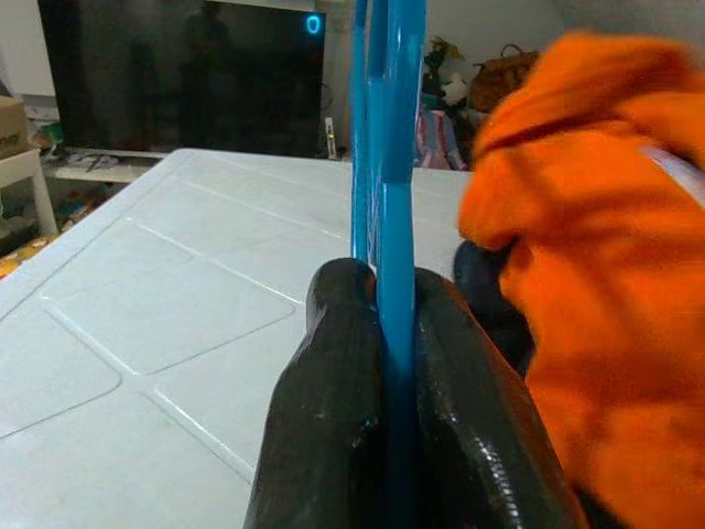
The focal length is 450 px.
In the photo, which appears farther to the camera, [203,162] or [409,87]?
[203,162]

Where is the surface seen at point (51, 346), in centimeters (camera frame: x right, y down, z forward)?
(-17.0, 4.6, 24.9)

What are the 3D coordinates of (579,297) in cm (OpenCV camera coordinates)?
(9.2, 1.3, 18.4)

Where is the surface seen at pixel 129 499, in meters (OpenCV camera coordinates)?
(-0.087, 0.090, 0.171)

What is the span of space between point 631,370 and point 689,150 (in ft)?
0.285

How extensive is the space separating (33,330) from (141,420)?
0.108 m

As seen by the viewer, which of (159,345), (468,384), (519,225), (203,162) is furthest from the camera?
(203,162)

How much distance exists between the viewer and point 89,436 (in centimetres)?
19.7

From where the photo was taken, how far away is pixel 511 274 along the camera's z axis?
0.742 feet

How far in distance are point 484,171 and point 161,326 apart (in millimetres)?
209

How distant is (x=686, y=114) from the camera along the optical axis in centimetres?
17.3

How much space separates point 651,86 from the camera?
186 millimetres

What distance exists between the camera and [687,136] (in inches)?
6.70

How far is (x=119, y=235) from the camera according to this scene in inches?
15.34

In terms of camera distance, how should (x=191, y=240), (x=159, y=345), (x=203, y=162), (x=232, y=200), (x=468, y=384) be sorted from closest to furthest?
(x=468, y=384) < (x=159, y=345) < (x=191, y=240) < (x=232, y=200) < (x=203, y=162)

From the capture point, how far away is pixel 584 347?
0.574 feet

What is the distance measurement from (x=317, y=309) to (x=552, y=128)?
0.175 meters

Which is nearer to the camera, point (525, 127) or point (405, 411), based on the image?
point (405, 411)

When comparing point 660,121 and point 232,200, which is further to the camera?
point 232,200

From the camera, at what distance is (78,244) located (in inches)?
14.43

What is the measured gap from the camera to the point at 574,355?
177 mm

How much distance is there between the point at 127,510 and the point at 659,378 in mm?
199

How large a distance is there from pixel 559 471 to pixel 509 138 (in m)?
0.190
